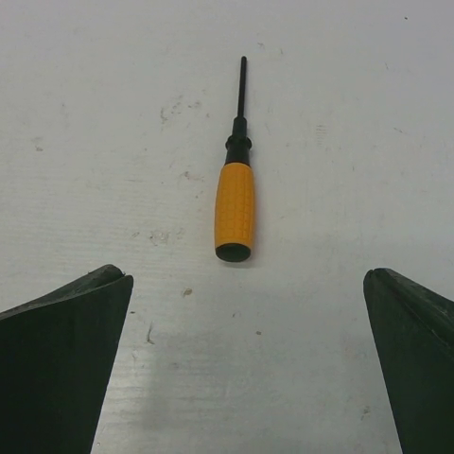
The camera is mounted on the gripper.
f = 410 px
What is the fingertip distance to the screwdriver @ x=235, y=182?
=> 0.089 metres
